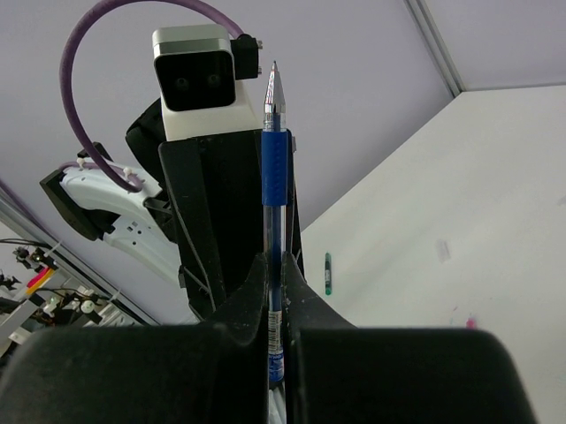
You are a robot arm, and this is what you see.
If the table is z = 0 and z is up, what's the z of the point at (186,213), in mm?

355

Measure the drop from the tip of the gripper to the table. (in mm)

325

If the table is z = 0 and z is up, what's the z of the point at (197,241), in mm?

342

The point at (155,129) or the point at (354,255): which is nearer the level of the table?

point at (354,255)

